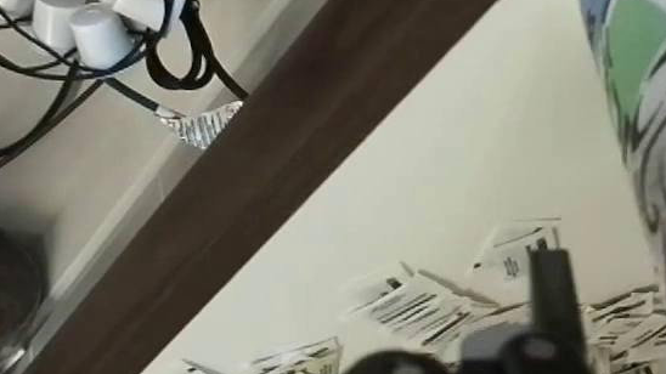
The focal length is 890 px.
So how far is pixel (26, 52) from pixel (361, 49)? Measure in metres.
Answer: 0.595 m
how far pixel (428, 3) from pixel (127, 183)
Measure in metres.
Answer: 0.970 m
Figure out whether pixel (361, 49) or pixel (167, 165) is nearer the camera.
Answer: pixel (361, 49)
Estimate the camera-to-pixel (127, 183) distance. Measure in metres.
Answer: 1.181 m
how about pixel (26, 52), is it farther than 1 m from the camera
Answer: no
